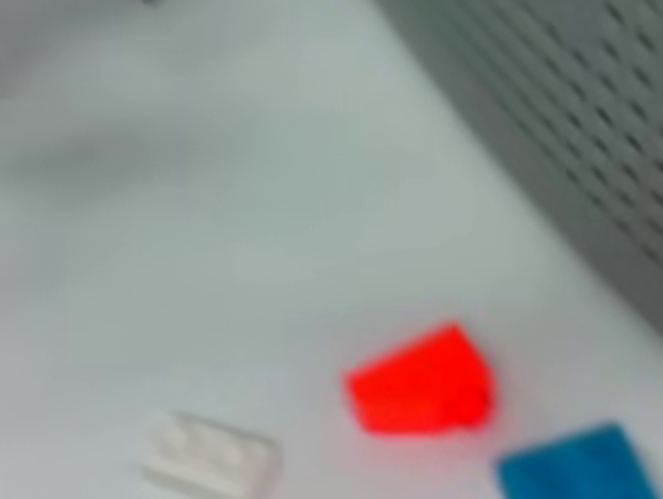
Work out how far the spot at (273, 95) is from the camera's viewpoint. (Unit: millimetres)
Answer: 402 mm.
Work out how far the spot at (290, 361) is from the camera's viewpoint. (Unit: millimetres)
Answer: 342 mm.
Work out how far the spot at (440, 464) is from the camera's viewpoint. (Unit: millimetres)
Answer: 319 mm.
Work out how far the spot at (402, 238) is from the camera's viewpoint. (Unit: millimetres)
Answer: 362 mm.
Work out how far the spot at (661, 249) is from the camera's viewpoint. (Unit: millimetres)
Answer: 294 mm.
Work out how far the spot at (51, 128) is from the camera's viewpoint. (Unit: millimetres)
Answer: 407 mm.
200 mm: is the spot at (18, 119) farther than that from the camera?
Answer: Yes.
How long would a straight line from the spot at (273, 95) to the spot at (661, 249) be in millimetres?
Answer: 148 mm.
